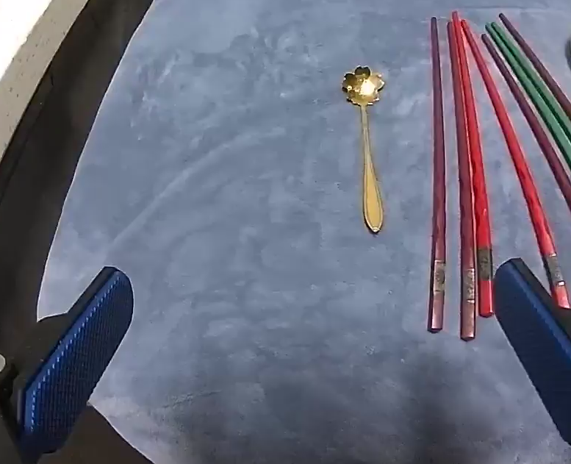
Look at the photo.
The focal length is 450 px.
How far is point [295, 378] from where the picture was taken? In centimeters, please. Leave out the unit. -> 23.9
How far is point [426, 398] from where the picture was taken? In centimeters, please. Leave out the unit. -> 22.0
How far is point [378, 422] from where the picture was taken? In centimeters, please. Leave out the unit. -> 22.1
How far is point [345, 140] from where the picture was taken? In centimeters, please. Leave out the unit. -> 29.1
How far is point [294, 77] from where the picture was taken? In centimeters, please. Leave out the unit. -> 32.1
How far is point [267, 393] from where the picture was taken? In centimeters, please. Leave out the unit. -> 23.8
